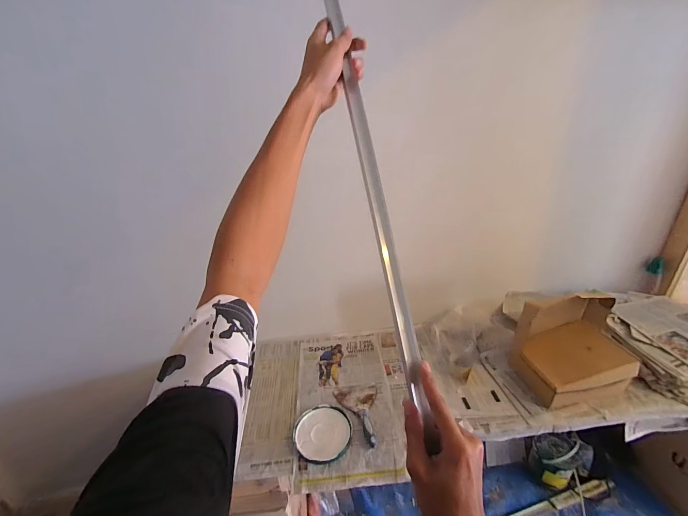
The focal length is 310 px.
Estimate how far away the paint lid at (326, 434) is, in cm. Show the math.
Opposite edges: (292, 434), (351, 434)
Actual span ≈ 17.7 cm
Apparent span = 351 − 292 = 59 px
Distance from the camera = focal length × actual span ÷ apparent span = 310 × 17.7 ÷ 59 = 93.0 cm
